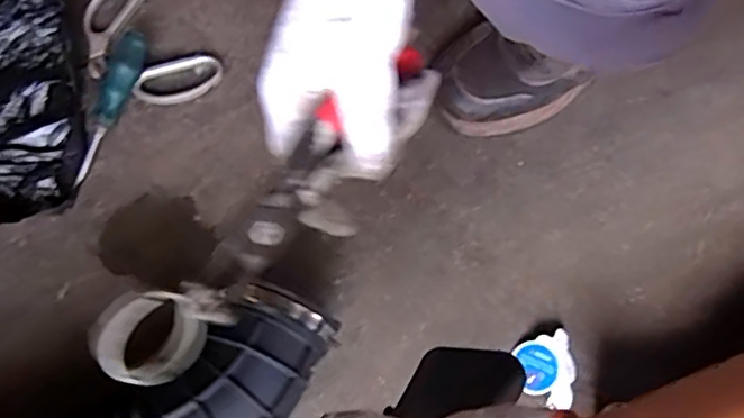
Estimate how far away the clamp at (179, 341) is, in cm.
32.4
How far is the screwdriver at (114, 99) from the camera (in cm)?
62.3
